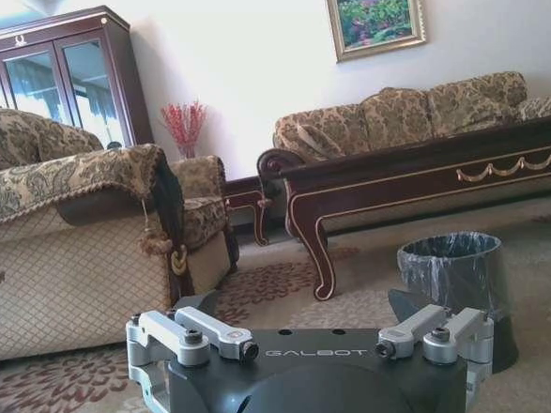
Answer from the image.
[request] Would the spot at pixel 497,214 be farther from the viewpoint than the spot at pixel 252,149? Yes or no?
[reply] no
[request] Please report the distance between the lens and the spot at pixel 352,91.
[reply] 3.29 meters
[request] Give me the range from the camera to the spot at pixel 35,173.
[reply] 1.08 meters
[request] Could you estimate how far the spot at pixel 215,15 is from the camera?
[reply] 3.32 meters
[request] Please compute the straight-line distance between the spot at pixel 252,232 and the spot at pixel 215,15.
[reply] 1.96 meters
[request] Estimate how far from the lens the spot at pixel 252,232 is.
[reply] 3.35 meters
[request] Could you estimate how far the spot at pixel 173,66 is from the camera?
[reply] 3.39 meters
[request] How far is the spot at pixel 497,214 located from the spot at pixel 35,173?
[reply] 2.31 meters
